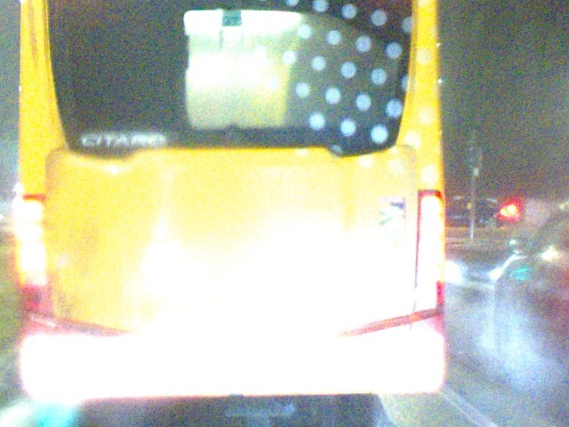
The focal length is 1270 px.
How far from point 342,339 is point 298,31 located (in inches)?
65.6

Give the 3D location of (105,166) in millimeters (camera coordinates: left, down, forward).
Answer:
(996, -246, 7059)

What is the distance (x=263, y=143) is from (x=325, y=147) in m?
0.35

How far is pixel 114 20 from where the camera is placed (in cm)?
708

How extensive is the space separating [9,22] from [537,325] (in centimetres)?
515

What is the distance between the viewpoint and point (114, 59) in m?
7.04

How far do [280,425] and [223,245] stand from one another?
1.44 metres

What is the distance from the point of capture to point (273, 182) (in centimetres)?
714

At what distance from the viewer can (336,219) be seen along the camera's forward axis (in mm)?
7144

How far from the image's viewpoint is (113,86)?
7117 mm

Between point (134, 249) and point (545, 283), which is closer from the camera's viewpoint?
point (134, 249)

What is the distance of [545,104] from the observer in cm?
1122

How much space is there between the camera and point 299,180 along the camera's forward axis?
7.12 m

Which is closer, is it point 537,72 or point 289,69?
point 289,69

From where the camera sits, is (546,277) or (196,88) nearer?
(196,88)

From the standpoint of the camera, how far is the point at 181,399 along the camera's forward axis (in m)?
7.07

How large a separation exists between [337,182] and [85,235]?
4.71 feet

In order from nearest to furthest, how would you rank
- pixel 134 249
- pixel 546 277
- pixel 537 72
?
pixel 134 249 < pixel 546 277 < pixel 537 72

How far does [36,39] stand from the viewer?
7.06m

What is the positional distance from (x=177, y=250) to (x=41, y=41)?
1.34 meters

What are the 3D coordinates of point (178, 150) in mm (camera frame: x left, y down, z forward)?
(595, -341, 7168)

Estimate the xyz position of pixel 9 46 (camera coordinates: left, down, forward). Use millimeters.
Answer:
(1501, -867, 6919)

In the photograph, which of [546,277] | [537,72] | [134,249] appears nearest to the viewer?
[134,249]
